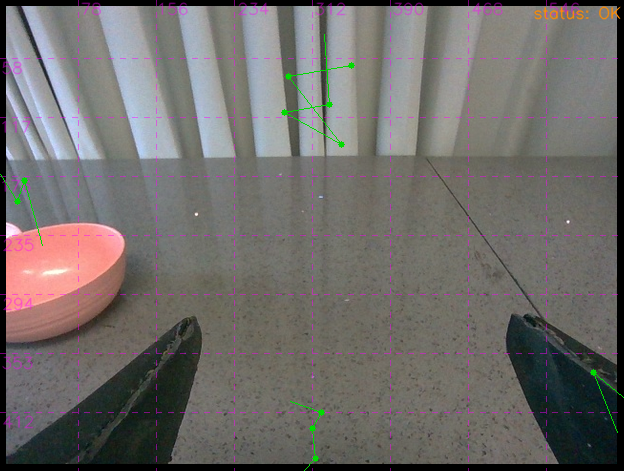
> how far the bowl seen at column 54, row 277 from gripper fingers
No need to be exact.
around 38 centimeters
